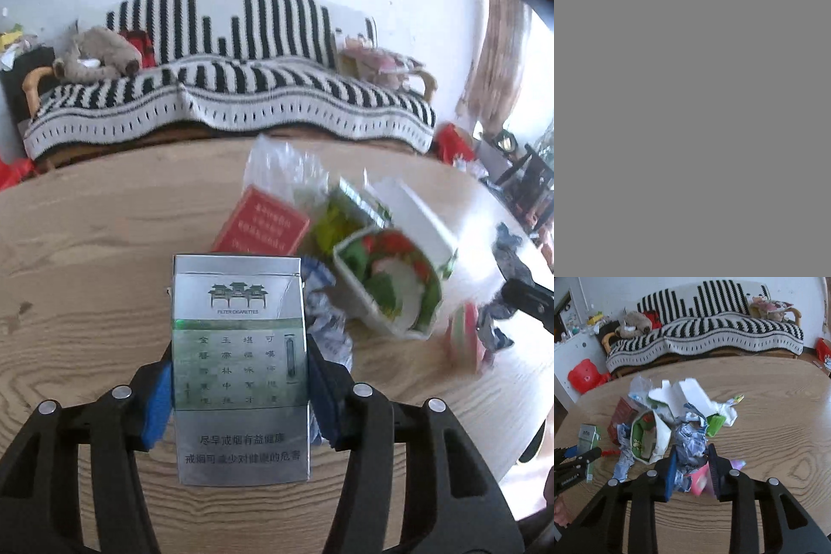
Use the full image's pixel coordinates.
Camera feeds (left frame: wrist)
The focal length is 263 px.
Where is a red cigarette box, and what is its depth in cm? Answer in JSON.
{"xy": [260, 224], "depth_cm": 18.6}
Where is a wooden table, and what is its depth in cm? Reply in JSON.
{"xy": [67, 263], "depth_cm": 22.4}
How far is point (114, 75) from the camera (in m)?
0.682
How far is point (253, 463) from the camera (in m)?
0.088
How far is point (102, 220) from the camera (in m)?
0.263
